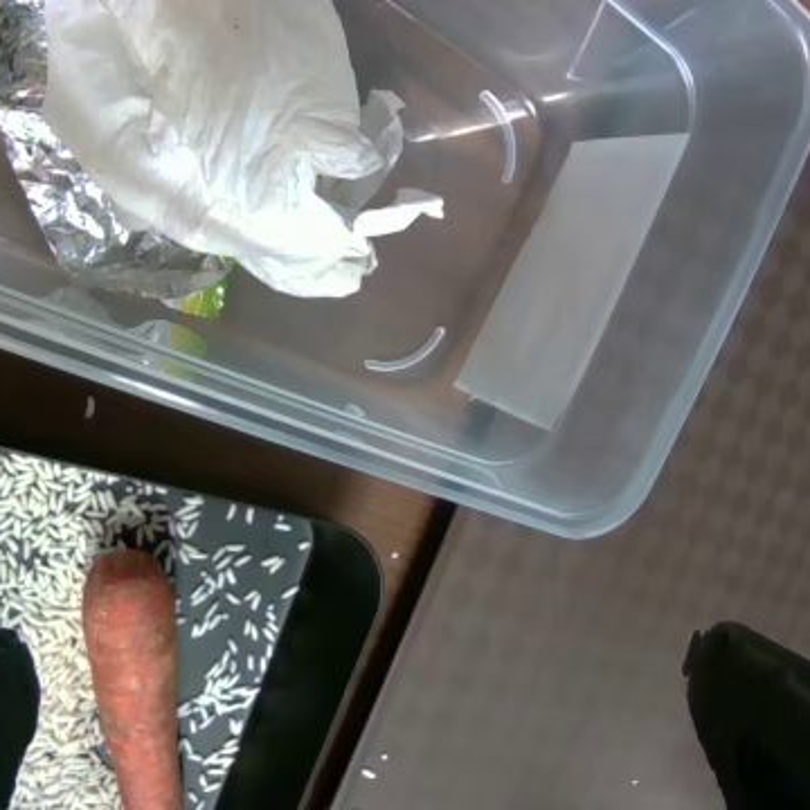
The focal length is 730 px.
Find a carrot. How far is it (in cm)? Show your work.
Pixel: (129, 599)
Edge pixels: (93, 682), (174, 679)
Span in pixels = √((174 - 93)² + (682 - 679)²) = 81 px
Real span ≈ 2.4 cm
Distance = focal length × real span / span in pixels = 730 × 2.4 / 81 = 21.6 cm
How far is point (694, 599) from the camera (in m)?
0.333
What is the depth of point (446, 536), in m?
0.277
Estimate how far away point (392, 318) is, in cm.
25.1
